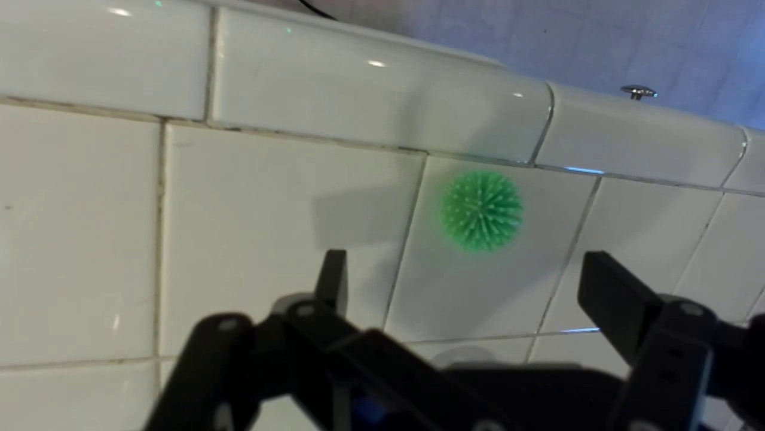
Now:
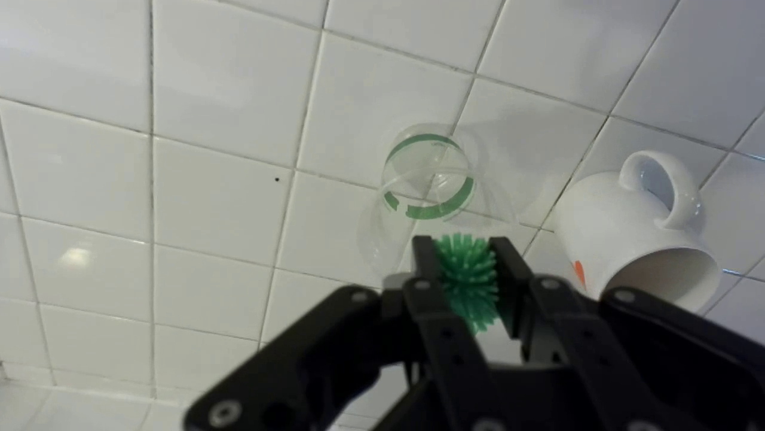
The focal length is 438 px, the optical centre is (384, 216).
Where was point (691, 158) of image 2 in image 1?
[498, 356]
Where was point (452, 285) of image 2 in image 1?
moved
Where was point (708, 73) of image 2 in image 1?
[480, 272]
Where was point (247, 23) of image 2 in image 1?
out of view
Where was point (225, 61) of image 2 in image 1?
out of view
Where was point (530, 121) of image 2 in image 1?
hidden
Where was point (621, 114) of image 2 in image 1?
hidden
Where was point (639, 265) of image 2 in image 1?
out of view
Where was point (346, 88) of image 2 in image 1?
out of view
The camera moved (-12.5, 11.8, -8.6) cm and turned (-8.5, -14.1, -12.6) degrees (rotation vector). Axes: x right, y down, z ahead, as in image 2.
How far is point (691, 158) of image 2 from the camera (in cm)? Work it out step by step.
Same point in image 1: (498, 356)
Lens distortion: small
Without the rotation = (498, 356) rotated by (8.5, 14.1, 12.6) degrees = (586, 331)
Disparity in y = 331 - 158 = 173 px
Pixels from centre = 331 - 216 = 115 px
Depth = (focal length * move down - pixels from centre * move ahead) / disparity = (438 * 11.8 - 115 * (-8.6)) / 173 = (5168.4 - (-989)) / 173 = 6157.4 / 173 = 35.6 cm
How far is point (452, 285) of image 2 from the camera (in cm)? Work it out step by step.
Same point in image 1: it moved, so can't triangulate
Estimated depth: about 16.1 cm
